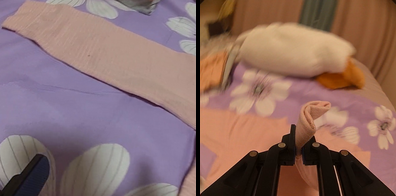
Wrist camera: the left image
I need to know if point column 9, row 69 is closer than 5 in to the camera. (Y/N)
N
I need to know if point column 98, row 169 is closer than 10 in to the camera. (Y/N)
Y
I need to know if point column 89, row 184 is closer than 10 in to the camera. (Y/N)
Y
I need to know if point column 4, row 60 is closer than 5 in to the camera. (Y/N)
N
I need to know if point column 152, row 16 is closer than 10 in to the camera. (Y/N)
N
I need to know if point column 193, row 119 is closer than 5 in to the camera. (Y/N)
N
